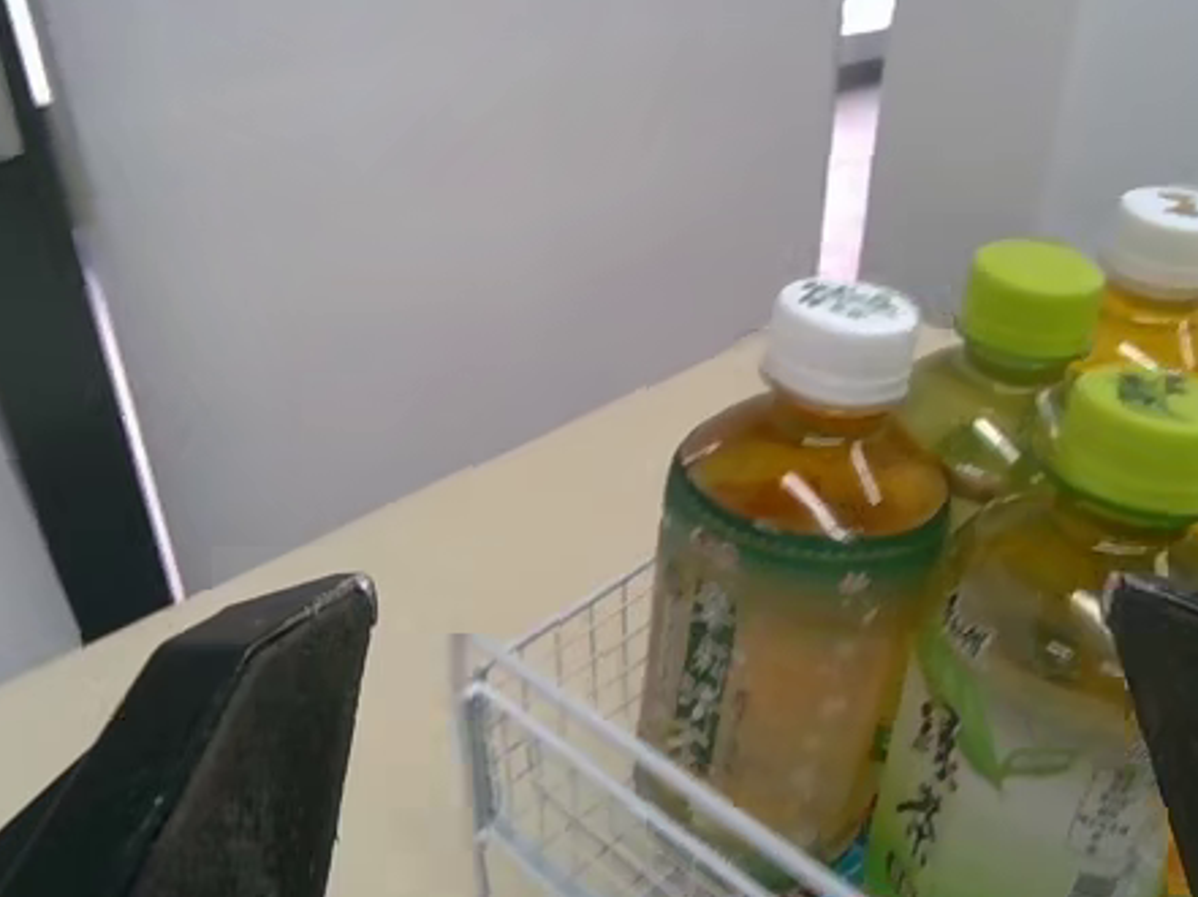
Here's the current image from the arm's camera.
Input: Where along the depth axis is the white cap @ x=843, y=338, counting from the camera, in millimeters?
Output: Roughly 214 millimeters
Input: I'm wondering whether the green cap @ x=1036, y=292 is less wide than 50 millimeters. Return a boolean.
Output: True
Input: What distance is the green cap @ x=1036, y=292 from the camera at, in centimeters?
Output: Roughly 24.3 centimeters
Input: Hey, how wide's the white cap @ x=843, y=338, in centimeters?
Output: Roughly 3.1 centimeters
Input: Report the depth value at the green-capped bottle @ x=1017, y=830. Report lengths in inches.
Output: Roughly 8.1 inches
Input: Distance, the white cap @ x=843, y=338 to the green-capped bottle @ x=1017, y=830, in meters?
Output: Roughly 0.102 meters
